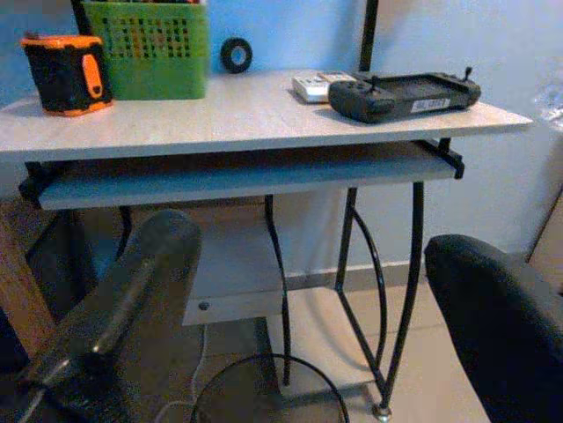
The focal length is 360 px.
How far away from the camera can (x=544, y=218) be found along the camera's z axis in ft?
3.78

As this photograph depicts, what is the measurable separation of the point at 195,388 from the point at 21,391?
0.93 meters

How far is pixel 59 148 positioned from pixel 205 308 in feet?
1.45

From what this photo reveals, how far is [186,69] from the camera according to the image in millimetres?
503

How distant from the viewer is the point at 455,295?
86 mm

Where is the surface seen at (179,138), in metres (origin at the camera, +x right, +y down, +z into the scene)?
(-0.110, -0.078, 0.376)

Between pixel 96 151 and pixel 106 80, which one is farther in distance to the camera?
pixel 106 80

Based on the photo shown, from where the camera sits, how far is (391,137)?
1.338 feet

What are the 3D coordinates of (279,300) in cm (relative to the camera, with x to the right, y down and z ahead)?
(-1.1, 18.0, 74.3)

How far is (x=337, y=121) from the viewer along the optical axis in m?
0.43

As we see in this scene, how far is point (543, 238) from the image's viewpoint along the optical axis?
1.13 m

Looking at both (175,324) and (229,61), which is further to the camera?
(229,61)

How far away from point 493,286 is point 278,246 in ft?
2.39

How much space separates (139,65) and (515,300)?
21.10 inches

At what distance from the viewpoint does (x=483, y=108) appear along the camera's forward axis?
49.4 centimetres

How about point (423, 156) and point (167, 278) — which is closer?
point (167, 278)

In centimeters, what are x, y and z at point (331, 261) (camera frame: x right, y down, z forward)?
(14.1, 14.5, 108.2)

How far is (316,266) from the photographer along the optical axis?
1.08 meters

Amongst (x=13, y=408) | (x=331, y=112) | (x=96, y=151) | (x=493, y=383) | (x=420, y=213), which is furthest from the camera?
(x=420, y=213)

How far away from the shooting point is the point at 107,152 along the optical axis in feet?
1.17

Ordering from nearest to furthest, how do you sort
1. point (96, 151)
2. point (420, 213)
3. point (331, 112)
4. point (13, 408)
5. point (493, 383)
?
point (13, 408) < point (493, 383) < point (96, 151) < point (331, 112) < point (420, 213)

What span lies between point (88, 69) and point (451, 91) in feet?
1.52

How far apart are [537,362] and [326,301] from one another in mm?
1005
